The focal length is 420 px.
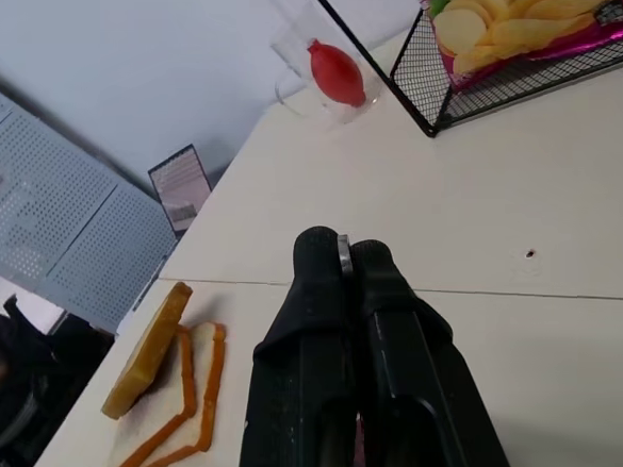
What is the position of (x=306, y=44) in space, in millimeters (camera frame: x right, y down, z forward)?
(-6, -208, 458)

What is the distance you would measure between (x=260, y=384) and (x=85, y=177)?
1.484 metres

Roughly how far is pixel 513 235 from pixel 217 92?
73.4 cm

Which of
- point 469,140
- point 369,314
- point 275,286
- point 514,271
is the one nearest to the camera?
point 369,314

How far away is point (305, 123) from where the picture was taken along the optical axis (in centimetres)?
60.1

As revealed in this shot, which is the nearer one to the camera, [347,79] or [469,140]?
[469,140]

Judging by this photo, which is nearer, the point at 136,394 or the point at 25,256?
the point at 136,394

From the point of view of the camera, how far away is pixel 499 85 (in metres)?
0.330

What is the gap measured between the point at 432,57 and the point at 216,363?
0.352 metres

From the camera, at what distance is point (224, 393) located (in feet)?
1.121

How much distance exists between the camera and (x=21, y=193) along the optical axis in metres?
1.228

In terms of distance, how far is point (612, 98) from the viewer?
252mm

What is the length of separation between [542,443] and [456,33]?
26.1cm

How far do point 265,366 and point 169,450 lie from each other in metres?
0.312

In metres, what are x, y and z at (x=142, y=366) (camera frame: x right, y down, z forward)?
(-0.143, 0.113, 0.351)

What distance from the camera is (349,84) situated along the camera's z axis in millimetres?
474

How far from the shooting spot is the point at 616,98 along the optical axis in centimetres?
25.1

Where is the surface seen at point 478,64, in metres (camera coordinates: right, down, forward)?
(0.124, -0.126, 0.312)

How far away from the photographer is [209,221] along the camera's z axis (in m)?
0.638

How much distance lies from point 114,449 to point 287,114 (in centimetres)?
52.2

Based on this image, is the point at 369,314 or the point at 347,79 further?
the point at 347,79

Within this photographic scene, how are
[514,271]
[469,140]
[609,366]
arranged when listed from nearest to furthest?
1. [609,366]
2. [514,271]
3. [469,140]

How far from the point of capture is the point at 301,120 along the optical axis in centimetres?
61.7
